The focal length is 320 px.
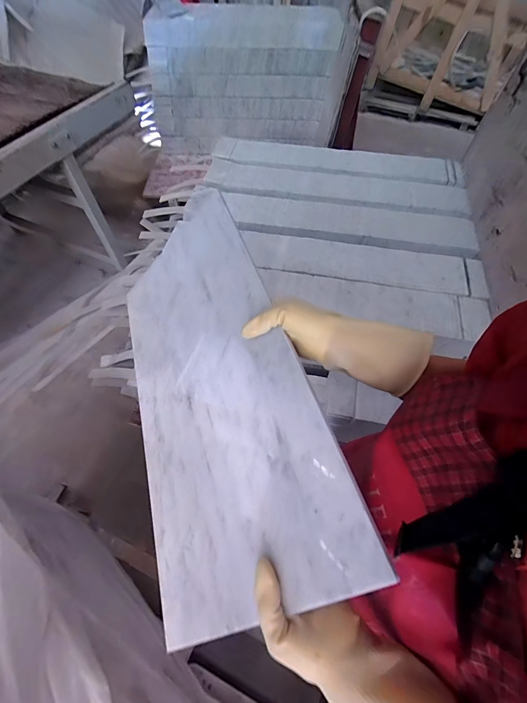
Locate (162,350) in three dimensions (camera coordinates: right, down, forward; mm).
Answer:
(-178, -2, 565)

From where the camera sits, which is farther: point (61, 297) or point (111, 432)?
point (61, 297)

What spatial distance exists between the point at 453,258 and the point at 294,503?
1.112m

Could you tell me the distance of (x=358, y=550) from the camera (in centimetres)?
27.8

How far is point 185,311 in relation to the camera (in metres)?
0.547

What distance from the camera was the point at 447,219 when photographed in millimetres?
1271

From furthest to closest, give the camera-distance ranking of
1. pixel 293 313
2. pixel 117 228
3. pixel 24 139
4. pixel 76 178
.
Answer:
pixel 117 228, pixel 76 178, pixel 24 139, pixel 293 313

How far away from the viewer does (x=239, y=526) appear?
0.364 m

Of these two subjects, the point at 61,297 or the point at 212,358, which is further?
the point at 61,297

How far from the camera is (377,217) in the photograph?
1274 millimetres

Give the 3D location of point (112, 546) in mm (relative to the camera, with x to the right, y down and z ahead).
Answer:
(-442, 573, 943)

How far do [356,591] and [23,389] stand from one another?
5.775 ft

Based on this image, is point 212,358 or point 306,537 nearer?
point 306,537

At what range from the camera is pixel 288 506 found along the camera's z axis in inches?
13.11

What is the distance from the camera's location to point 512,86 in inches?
32.74

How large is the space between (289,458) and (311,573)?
0.104 metres

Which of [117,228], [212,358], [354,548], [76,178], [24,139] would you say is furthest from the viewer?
[117,228]

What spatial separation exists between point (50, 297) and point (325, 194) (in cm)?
167.8

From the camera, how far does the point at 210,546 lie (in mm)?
382

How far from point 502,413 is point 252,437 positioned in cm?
25.0

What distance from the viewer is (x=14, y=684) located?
0.458 metres

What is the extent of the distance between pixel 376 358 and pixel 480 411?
0.155m

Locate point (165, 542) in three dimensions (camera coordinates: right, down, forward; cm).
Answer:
(-13.2, 25.9, 43.4)
